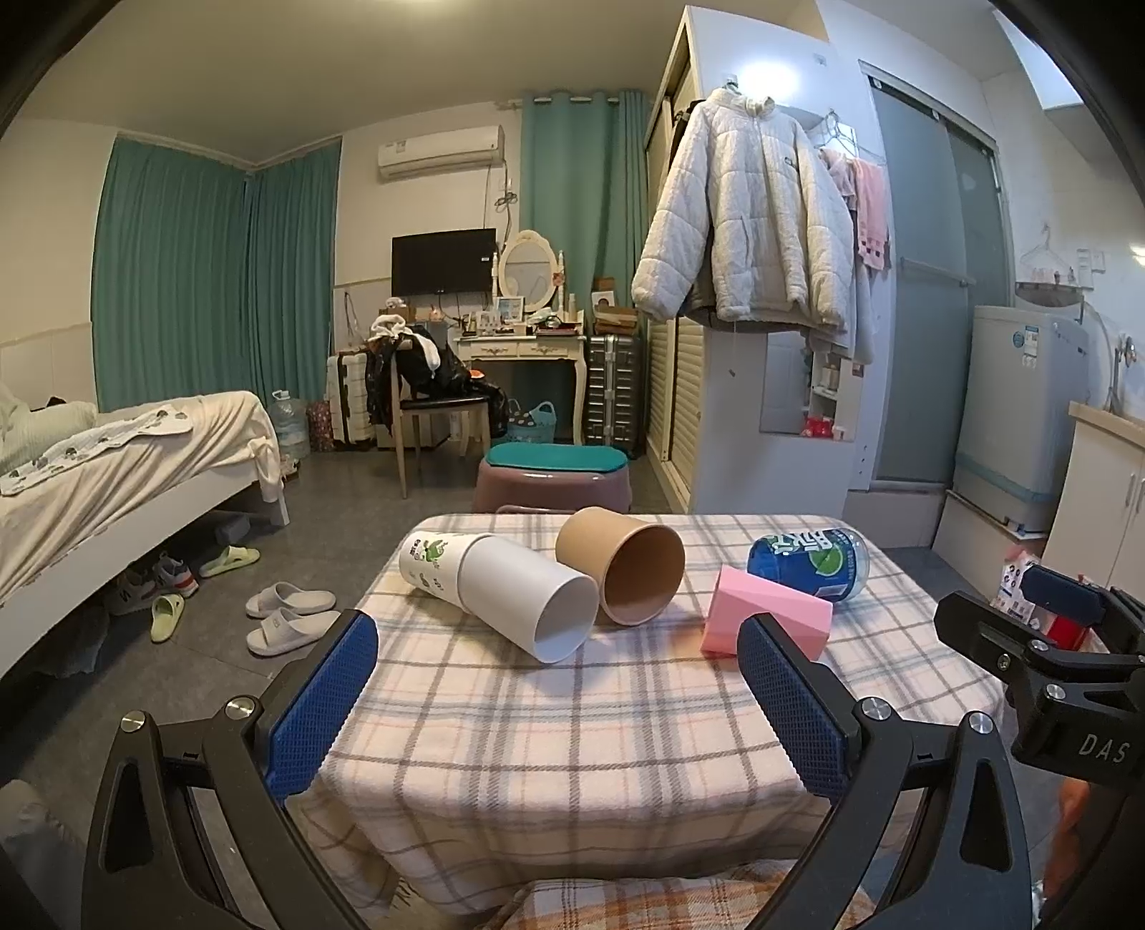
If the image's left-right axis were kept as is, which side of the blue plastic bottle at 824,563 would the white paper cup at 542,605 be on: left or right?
left

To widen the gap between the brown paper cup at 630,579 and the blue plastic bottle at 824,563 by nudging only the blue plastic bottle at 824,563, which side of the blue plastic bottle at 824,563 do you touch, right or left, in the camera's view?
left

